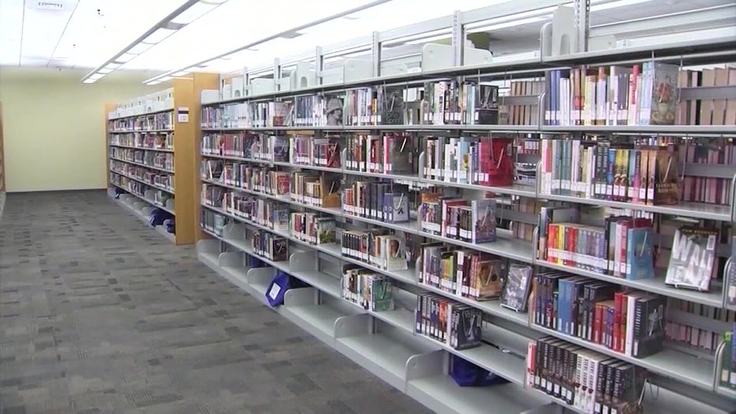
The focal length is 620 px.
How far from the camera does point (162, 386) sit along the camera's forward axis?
4219 mm

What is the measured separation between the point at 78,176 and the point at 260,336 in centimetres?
1444

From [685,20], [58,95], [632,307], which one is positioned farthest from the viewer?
[58,95]

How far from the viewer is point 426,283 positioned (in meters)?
4.11

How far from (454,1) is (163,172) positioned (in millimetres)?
6329

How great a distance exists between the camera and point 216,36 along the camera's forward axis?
431 inches

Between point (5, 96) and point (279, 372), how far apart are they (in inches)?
602

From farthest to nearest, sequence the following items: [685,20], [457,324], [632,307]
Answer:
[685,20], [457,324], [632,307]

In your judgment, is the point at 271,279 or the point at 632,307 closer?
the point at 632,307

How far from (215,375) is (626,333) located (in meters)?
2.81

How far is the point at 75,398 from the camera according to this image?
4000 mm

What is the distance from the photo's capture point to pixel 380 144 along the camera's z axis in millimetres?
4496

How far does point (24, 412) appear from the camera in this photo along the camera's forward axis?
3.79 meters

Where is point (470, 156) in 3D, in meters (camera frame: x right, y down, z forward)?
(0.60, -0.30, 3.67)

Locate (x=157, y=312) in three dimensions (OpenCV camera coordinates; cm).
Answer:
(-200, 100, 591)

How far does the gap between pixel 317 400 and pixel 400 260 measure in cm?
115

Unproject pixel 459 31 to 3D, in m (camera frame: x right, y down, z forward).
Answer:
(0.57, -1.10, 3.92)

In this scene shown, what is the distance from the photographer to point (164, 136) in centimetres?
1098

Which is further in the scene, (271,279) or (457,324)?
(271,279)

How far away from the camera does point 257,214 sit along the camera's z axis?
676cm

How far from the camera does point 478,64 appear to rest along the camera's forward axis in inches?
142

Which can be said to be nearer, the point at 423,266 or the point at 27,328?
the point at 423,266

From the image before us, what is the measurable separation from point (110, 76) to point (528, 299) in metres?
15.9
